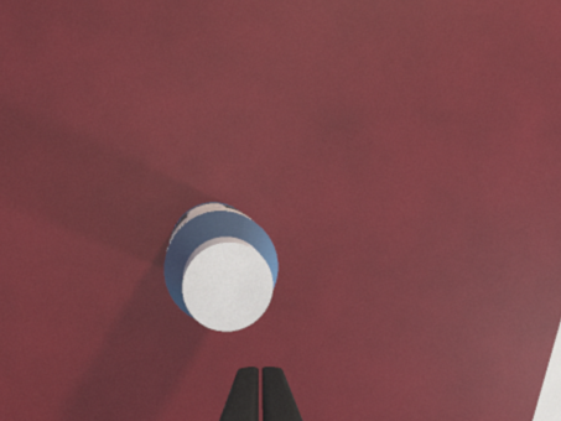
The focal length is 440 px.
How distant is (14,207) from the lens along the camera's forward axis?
215mm

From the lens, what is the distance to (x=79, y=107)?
21.8cm

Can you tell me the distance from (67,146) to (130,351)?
4.38 inches

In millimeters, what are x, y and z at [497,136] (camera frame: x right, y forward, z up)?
(126, 266, 43)

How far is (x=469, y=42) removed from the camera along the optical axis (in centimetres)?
25.8

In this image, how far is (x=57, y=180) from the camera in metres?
0.218

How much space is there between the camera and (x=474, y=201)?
267 mm

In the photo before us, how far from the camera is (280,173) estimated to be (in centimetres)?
24.1

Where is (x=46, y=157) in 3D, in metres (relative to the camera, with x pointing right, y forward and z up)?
(-0.118, 0.216, 0.026)

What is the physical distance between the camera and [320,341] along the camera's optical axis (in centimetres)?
25.4

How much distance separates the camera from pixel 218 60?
9.05 inches
